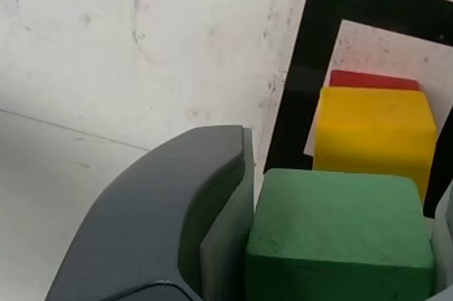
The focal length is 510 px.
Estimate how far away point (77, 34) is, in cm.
25.4
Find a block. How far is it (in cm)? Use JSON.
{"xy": [340, 77], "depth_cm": 23.8}
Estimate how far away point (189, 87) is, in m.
0.259
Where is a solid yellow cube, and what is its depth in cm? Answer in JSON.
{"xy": [372, 130], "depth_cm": 17.8}
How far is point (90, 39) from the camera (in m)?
0.255
